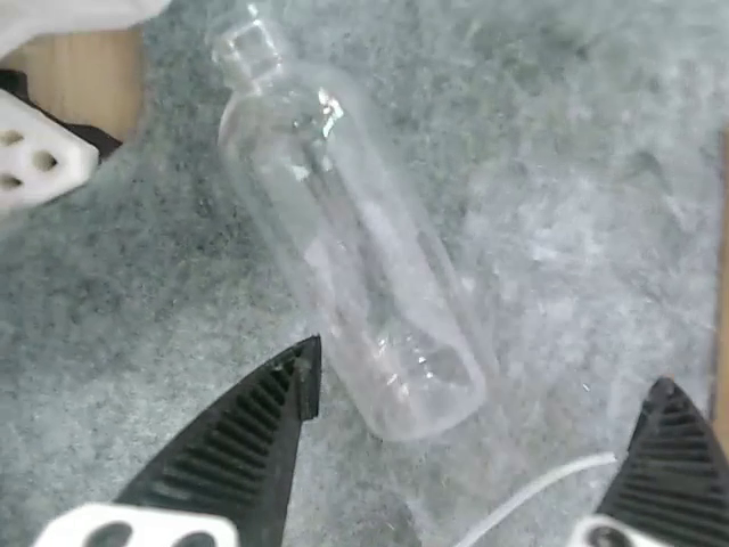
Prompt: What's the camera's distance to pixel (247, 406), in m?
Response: Depth: 0.104 m.

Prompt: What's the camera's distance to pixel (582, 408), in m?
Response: Depth: 0.193 m.

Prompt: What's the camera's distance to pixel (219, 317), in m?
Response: Depth: 0.163 m.

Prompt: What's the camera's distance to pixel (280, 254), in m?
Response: Depth: 0.164 m.

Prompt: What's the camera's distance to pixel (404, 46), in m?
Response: Depth: 0.165 m.

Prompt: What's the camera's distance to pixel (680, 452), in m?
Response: Depth: 0.089 m.

